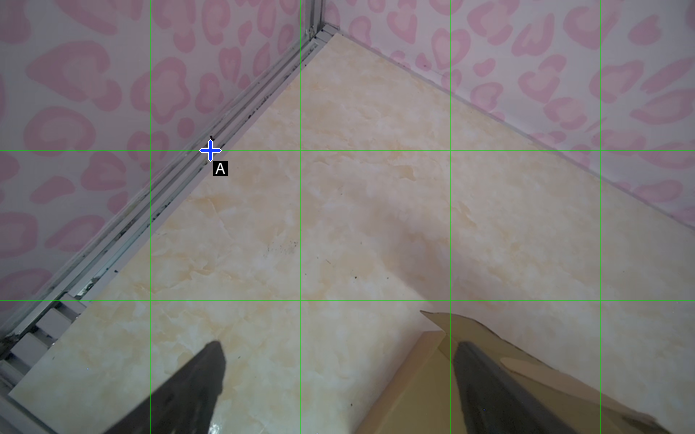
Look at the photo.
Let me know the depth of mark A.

398 mm

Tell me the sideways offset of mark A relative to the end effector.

Left: 210 mm

